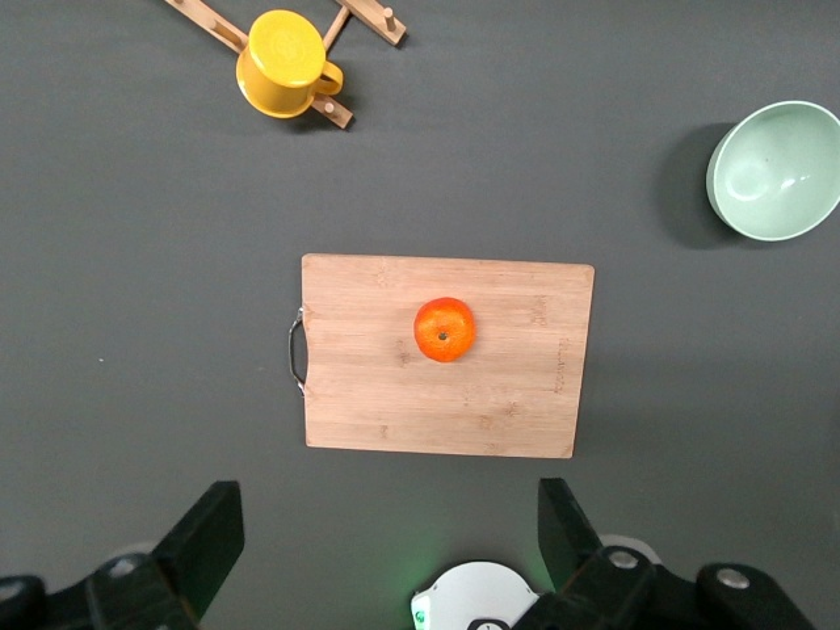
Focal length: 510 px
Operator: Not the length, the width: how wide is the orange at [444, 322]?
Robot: 64 millimetres
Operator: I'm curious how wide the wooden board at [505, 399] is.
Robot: 325 millimetres
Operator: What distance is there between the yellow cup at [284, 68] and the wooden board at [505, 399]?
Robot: 419 millimetres
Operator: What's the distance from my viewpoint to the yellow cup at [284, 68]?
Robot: 442 millimetres
